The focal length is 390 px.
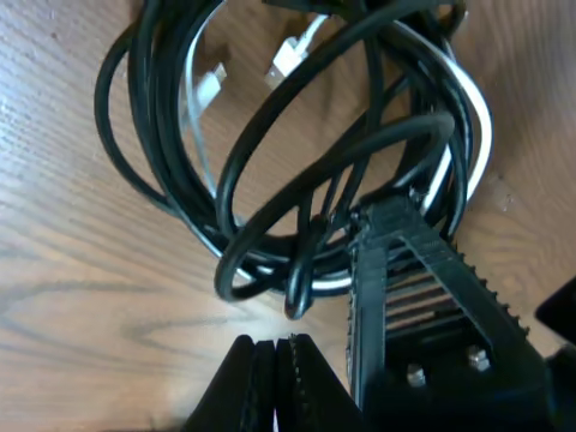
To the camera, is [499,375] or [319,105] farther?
[319,105]

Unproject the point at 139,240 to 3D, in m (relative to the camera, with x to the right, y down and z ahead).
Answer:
(-0.087, 0.014, 0.224)

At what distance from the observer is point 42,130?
0.524ft

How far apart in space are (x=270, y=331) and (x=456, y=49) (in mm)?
275

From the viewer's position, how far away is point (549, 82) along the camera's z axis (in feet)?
0.957

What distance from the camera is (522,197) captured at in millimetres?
406

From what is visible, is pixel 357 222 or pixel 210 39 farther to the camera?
pixel 210 39

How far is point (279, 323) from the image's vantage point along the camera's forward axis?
36.6 centimetres

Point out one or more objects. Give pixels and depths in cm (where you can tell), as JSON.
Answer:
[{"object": "white plug", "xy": [291, 54], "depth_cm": 18.3}, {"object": "white cable", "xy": [192, 101]}]

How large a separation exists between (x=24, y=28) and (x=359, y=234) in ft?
0.460

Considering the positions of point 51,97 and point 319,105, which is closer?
point 51,97

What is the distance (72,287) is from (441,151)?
0.694 ft

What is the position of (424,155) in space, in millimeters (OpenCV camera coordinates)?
(47, -21, 136)

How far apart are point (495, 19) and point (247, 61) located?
5.97 inches

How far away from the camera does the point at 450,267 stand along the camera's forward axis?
0.131 metres

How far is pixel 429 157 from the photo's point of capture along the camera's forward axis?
13.5 cm

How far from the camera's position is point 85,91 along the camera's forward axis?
0.157m

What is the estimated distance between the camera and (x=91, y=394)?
0.311 meters
